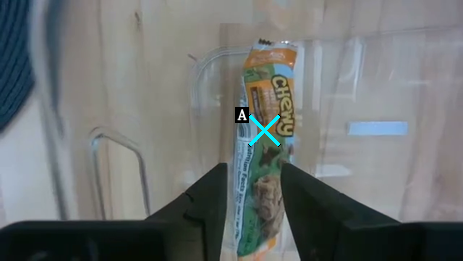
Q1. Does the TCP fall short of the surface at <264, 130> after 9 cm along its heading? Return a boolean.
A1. False

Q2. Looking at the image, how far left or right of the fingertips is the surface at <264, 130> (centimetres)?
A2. Right by 1.0 cm.

